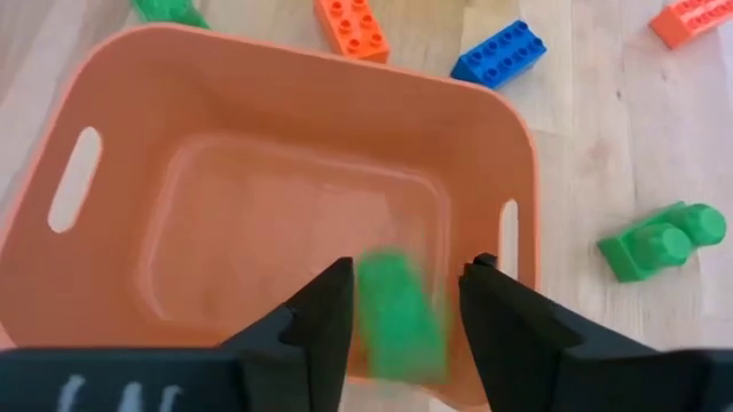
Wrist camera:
If the gripper were directly over the orange block seen at (357, 40) but should be over the blue studded plastic brick seen at (495, 62), which way should it shift to correct the error, right or left?
right
Would shifting the gripper slightly leftward, as seen by the camera, bring it nearer to the blue studded plastic brick seen at (495, 62)?
no
Would a right-to-left scan of this photo reach the orange block seen at (357, 40) before the green block seen at (657, 242)?
no
If a level laser beam moves downward across the image from its top, which of the green block seen at (657, 242) or the orange block seen at (357, 40) does it cross first?
the orange block
